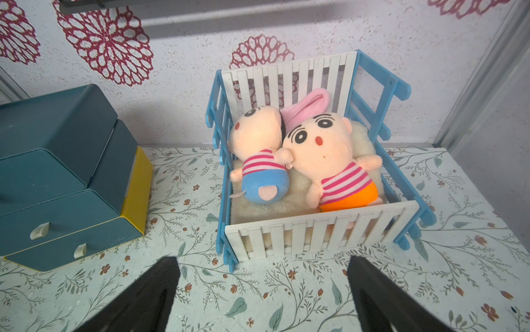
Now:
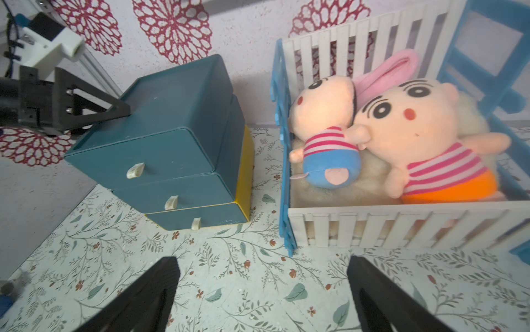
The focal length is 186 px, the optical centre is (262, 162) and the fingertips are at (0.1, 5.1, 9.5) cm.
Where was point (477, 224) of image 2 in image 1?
[367, 224]
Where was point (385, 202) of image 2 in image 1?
[307, 212]
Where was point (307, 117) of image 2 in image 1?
[243, 141]
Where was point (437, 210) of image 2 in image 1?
[340, 216]
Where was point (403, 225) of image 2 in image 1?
[320, 230]
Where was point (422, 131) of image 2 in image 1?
[327, 154]
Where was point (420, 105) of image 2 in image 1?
[326, 134]
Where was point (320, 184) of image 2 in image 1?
[256, 200]
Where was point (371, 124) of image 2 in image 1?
[294, 148]
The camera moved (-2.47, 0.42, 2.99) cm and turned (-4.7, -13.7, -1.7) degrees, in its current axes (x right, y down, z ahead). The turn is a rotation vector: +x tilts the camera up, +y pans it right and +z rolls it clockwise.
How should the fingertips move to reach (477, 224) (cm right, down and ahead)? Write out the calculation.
Same point in image 1: (367, 224)
Lens distortion: small
Corrected for the turn = (367, 224) rotated by (4.7, 13.7, 1.7) degrees = (430, 222)
Disparity in x = 430 - 477 = -47 px
Pixels from centre = 430 - 262 = 168 px
Depth = (focal length · move right - pixels from centre · move ahead) / disparity = (186 · (-2.47) - 168 · 2.99) / (-47) = (-459.42 - 502.32) / (-47) = -961.74 / (-47) = 20.5 cm
Right of the camera ≈ 23.8 cm
Down from the camera ≈ 6.4 cm
From the fingertips = (right, down, depth) - fingertips = (23.8, 6.4, 20.5) - (0.1, 5.1, 9.5) = (23.7, 1.3, 11.0) cm
Between the fingers? no
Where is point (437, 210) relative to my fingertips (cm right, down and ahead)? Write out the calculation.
Same point in image 1: (340, 216)
Lens distortion: small
Corrected for the turn = (340, 216) rotated by (4.7, 13.7, 1.7) degrees = (395, 209)
Disparity in x = 395 - 437 = -42 px
Pixels from centre = 395 - 262 = 133 px
Depth = (focal length · move right - pixels from centre · move ahead) / disparity = (186 · (-2.47) - 133 · 2.99) / (-42) = (-459.42 - 397.67) / (-42) = -857.09 / (-42) = 20.4 cm
Right of the camera ≈ 19.3 cm
Down from the camera ≈ 5.0 cm
From the fingertips = (right, down, depth) - fingertips = (19.3, 5.0, 20.4) - (0.1, 5.1, 9.5) = (19.2, -0.1, 10.9) cm
Between the fingers? no
